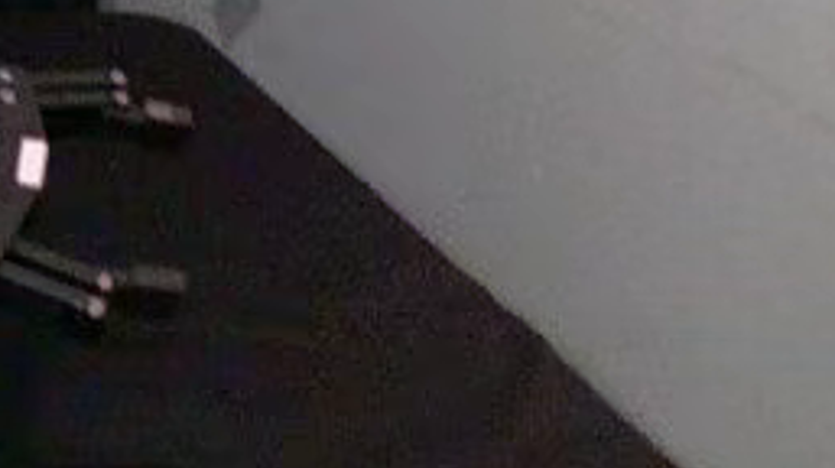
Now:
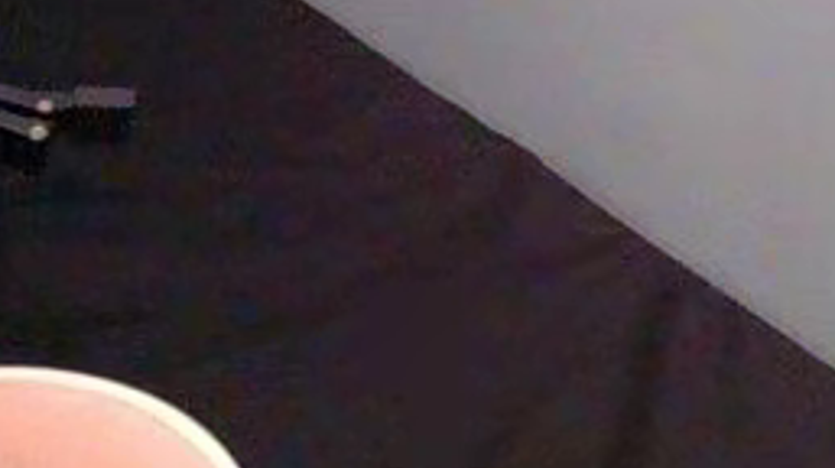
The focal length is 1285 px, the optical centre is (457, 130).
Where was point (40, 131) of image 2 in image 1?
[98, 307]
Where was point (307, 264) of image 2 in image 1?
[321, 432]
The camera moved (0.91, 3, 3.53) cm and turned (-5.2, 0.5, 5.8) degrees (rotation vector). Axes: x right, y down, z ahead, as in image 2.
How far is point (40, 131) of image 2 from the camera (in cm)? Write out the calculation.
Same point in image 1: (98, 307)
Lens distortion: small
With the camera's turn undone = (98, 307) rotated by (5.2, -0.5, -5.8) degrees = (103, 225)
Shift in y = 225 − 131 = 94 px
Pixels from centre = 225 − 130 = 95 px
Depth = (focal length × move down − pixels from centre × move ahead) / shift = (1285 × 3 − 95 × 3.53) / 94 = (3855 − 335.35) / 94 = 3519.65 / 94 = 37.4 cm
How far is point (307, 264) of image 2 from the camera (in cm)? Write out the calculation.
Same point in image 1: (321, 432)
Lens distortion: small
With the camera's turn undone = (321, 432) rotated by (5.2, -0.5, -5.8) degrees = (337, 324)
Shift in y = 324 − 264 = 60 px
Pixels from centre = 324 − 130 = 194 px
Depth = (focal length × move down − pixels from centre × move ahead) / shift = (1285 × 3 − 194 × 3.53) / 60 = (3855 − 684.82) / 60 = 3170.18 / 60 = 52.8 cm
